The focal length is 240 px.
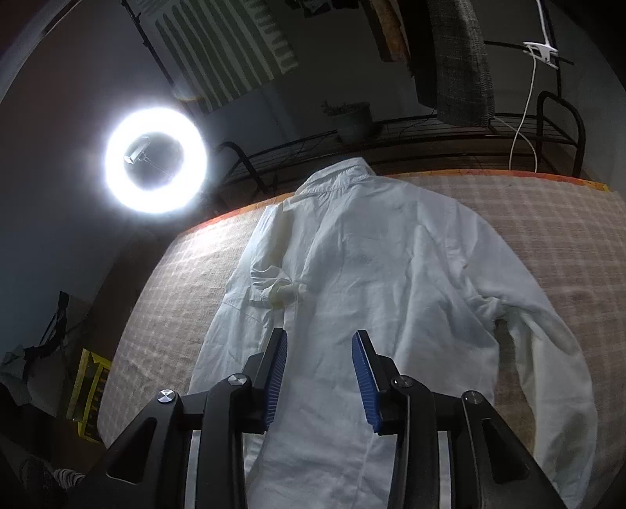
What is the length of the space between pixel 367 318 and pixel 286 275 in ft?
0.419

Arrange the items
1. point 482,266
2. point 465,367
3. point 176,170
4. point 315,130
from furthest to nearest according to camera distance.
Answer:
point 315,130, point 176,170, point 482,266, point 465,367

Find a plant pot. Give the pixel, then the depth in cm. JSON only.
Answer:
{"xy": [352, 118], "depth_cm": 64.1}

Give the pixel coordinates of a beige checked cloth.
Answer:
[567, 235]

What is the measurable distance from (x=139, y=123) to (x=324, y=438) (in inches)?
24.51

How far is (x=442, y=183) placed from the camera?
31.8 centimetres

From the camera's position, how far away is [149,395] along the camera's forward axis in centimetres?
30.1

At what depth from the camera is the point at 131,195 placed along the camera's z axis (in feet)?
1.401

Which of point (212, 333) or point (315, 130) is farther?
point (315, 130)

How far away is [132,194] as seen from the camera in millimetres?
428

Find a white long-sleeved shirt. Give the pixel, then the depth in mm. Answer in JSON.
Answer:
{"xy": [391, 281], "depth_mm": 247}

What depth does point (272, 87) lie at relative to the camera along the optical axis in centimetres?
98.6

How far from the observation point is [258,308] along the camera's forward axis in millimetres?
296

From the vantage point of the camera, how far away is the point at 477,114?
367mm

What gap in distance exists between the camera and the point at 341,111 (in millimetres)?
644

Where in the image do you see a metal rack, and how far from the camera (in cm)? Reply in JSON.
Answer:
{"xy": [430, 133], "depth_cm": 62.3}

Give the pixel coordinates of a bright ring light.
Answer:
[155,159]

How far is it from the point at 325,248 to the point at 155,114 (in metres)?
0.463

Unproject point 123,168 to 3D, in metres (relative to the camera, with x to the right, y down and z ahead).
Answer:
(-0.429, -0.234, 0.380)

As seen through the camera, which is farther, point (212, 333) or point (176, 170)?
point (176, 170)

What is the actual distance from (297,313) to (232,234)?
276 millimetres

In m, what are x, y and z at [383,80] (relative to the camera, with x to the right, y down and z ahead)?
(0.333, -0.927, 0.856)
